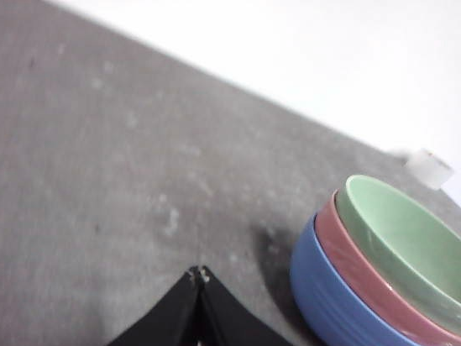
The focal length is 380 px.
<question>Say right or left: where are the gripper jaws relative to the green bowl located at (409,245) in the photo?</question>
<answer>Left.</answer>
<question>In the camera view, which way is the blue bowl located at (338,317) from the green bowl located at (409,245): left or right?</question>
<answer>Left.</answer>
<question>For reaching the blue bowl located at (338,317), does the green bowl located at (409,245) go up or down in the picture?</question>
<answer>Down.</answer>
